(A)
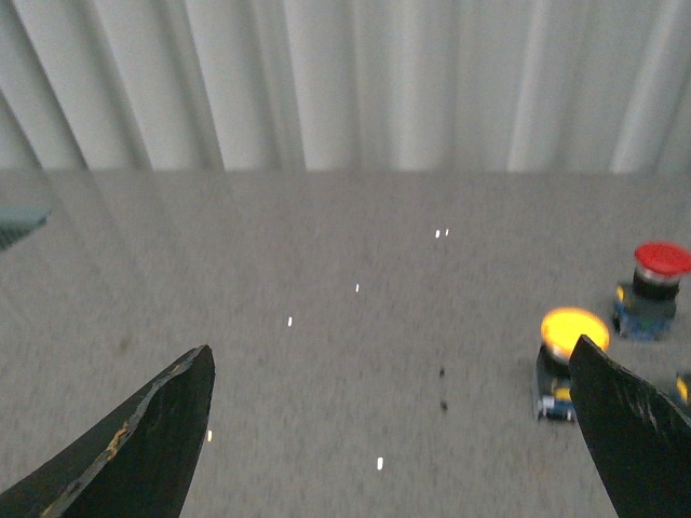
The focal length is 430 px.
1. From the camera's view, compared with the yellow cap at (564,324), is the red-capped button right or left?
right
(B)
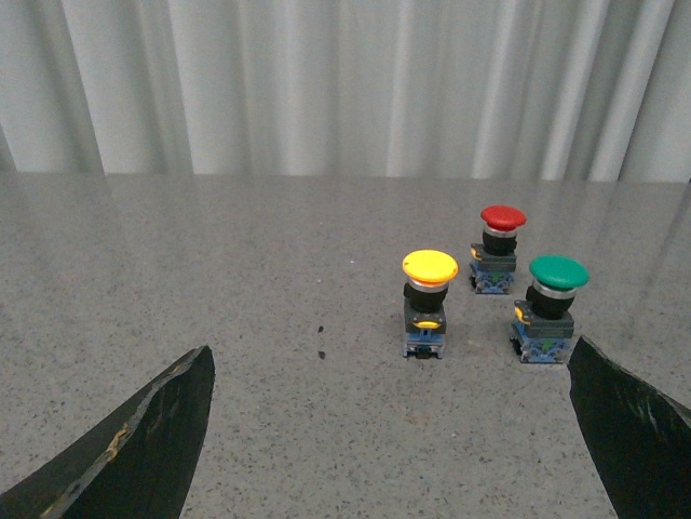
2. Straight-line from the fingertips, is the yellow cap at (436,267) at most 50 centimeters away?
Yes.
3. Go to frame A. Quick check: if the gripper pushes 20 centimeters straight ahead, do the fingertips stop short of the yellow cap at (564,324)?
No.
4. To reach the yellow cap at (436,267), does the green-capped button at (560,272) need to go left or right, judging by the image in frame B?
left
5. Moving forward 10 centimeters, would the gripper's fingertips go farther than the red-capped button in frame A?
No.
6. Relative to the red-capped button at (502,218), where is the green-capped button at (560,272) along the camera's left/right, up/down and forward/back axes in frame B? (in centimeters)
1.2 right, then 4.5 down, then 7.4 back
